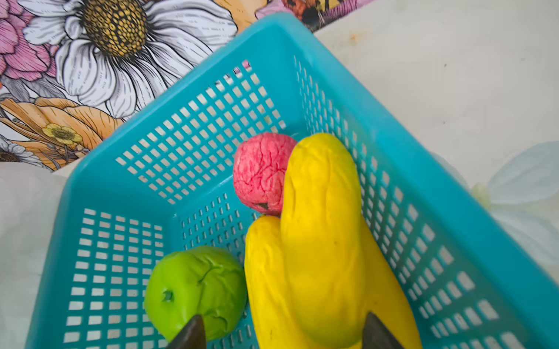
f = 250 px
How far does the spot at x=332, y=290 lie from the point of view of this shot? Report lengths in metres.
0.108
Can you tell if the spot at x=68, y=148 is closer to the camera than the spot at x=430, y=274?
No
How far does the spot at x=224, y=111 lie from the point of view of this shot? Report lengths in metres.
0.263
